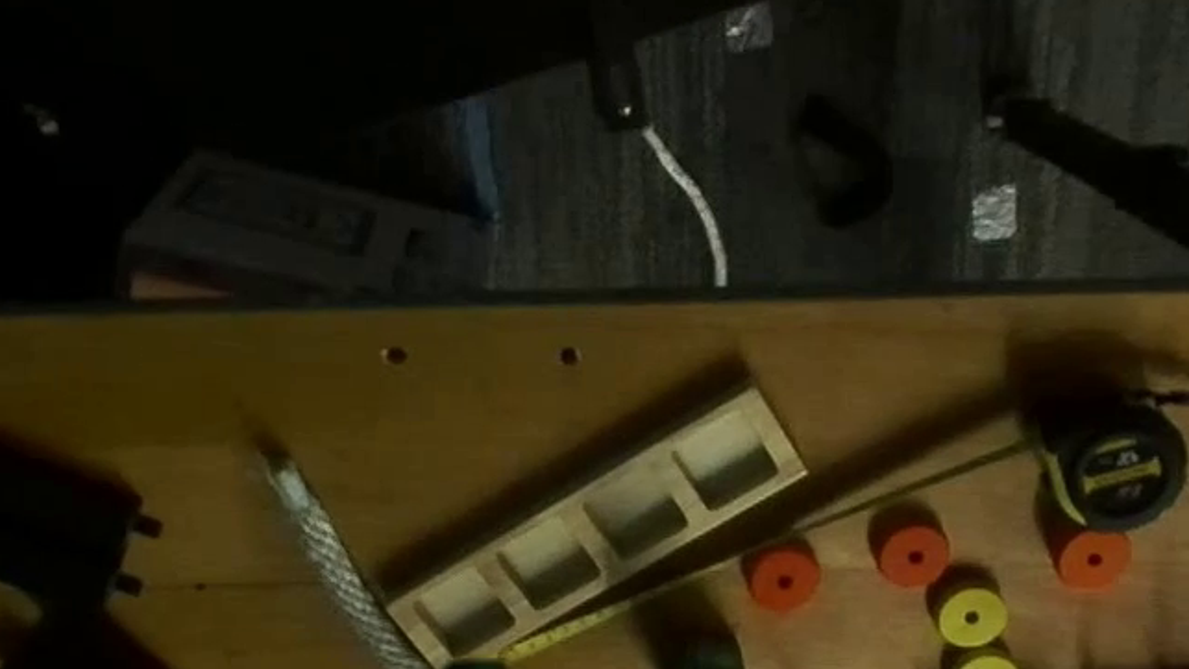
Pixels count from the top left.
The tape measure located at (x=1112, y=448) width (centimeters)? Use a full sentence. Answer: The tape measure located at (x=1112, y=448) is roughly 6.3 cm across.
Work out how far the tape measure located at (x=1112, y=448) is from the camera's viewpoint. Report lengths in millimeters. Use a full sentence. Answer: Measured from the camera, the tape measure located at (x=1112, y=448) is 629 mm away.
